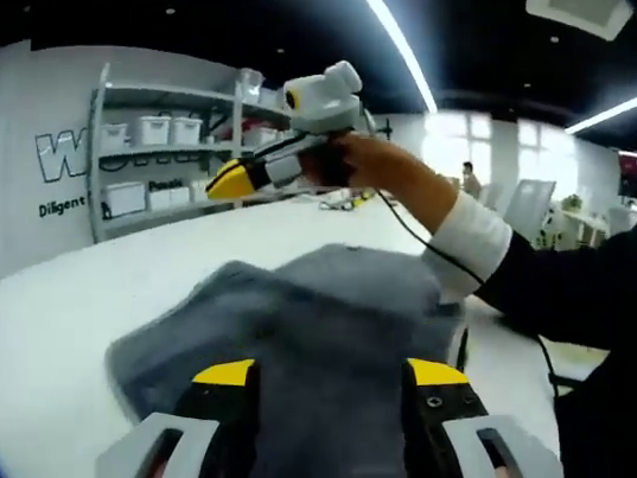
Query: ok so the spot at pixel (339, 126) and the spot at pixel (374, 254), which one is further away from the camera in this shot
Result: That's the spot at pixel (374, 254).
Query: Say whether the spot at pixel (445, 145) sits closer to the lens than the spot at pixel (158, 318) does.
Result: nope
Query: Compare the depth of the spot at pixel (407, 82) and the spot at pixel (142, 128); which is closer to the camera?
Result: The spot at pixel (142, 128) is in front.
Query: Estimate depth: the spot at pixel (427, 125). Answer in feet.
Result: Around 16.7 feet.
Query: Straight-line distance, the spot at pixel (339, 126) to the spot at pixel (142, 128) in feet?
Result: Estimated: 6.8 feet.
